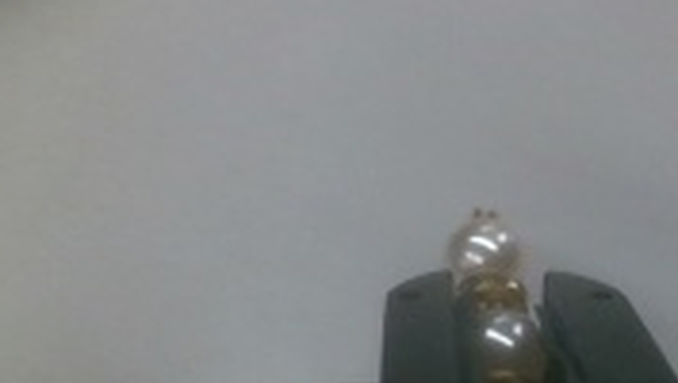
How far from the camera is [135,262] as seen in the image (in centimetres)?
16.2

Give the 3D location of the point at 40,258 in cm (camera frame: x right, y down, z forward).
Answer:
(-5.7, 1.3, 16.7)

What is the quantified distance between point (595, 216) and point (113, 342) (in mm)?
90

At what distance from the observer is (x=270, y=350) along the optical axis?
14.3cm

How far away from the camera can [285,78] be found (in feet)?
0.63

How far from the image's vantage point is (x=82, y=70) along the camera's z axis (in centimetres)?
20.5

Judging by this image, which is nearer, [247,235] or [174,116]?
[247,235]

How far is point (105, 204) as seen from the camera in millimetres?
174

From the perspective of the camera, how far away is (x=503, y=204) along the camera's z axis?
0.16 metres

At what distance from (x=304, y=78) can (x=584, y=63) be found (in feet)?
0.20

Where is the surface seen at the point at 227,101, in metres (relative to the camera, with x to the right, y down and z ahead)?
(-0.024, -0.019, 0.189)

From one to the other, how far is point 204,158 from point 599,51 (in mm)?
87

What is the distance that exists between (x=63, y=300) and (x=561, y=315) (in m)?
0.10

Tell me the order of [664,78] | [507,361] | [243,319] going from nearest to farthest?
[507,361] → [243,319] → [664,78]

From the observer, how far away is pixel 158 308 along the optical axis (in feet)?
0.50

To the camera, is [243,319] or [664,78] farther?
[664,78]

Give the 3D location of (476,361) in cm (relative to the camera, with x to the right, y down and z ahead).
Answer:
(1.5, 1.9, 9.0)

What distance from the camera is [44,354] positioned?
151 mm

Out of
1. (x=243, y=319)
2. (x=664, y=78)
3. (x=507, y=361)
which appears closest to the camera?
(x=507, y=361)

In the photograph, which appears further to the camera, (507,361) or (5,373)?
(5,373)

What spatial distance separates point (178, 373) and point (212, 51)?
0.281 feet

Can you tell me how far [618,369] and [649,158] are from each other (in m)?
0.09

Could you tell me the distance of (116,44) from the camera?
21.0 centimetres
